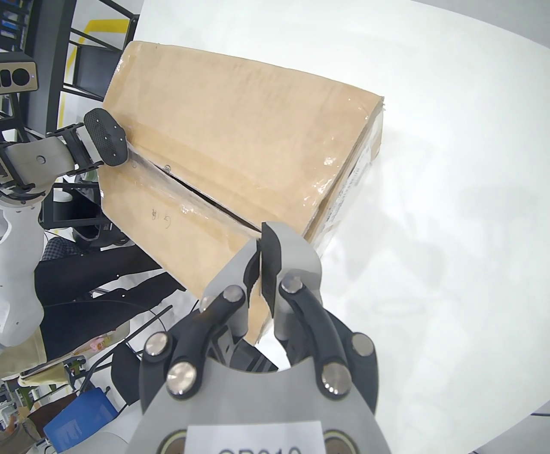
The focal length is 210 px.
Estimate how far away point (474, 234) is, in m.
0.233
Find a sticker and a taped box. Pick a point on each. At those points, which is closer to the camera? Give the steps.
Sticker: at (285, 437), depth ≈ 4.6 cm
Taped box: at (237, 144), depth ≈ 17.0 cm
Compare the depths: 4.6 < 17.0
Closer: sticker
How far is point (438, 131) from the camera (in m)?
0.238
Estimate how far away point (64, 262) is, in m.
0.726
